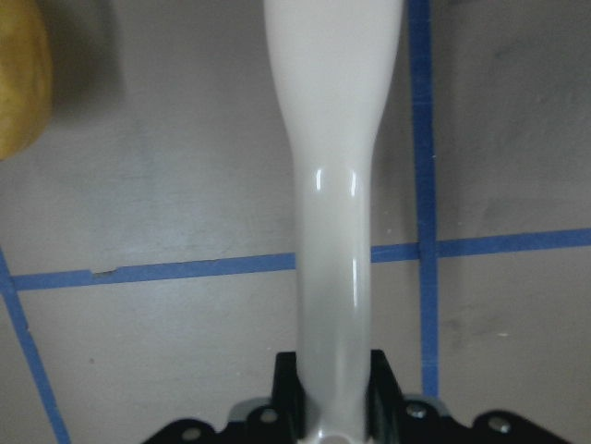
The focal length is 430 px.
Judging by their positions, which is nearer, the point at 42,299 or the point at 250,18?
the point at 250,18

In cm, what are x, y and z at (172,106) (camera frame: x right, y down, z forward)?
(-6.0, -5.7, 20.8)

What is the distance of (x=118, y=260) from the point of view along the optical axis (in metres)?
0.24

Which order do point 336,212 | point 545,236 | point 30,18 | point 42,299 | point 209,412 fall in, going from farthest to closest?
1. point 209,412
2. point 42,299
3. point 545,236
4. point 30,18
5. point 336,212

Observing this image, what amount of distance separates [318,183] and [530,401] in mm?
222

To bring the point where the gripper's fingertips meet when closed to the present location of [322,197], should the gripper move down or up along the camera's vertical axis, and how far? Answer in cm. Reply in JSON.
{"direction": "up", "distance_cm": 6.5}

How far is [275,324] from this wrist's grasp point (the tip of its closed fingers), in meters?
0.09

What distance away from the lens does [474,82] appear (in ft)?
0.64

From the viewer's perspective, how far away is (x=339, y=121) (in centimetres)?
11.8

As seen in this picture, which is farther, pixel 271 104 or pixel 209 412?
pixel 209 412

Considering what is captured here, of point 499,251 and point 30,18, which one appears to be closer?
point 30,18

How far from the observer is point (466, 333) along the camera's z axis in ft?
0.79

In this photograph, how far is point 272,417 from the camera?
112 millimetres

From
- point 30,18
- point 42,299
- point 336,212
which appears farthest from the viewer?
point 42,299

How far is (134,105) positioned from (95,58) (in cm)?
2.7

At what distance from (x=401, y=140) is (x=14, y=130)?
168 millimetres

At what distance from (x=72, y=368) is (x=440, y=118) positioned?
0.855ft

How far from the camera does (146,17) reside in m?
0.19

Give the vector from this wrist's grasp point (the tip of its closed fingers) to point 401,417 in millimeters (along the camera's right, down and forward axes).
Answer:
(15, -8, -50)

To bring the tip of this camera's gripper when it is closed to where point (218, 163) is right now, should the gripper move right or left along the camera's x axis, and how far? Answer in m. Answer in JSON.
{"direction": "left", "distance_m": 0.052}

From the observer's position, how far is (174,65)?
7.90 inches

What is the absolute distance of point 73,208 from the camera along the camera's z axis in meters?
0.23

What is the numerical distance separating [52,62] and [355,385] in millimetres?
192

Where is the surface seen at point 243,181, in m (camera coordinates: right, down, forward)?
(-0.027, -0.021, 0.219)

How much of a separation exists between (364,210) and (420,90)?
0.10 meters

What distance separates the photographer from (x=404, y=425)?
0.11 metres

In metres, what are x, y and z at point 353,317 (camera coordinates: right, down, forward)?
(0.017, 0.028, 0.126)
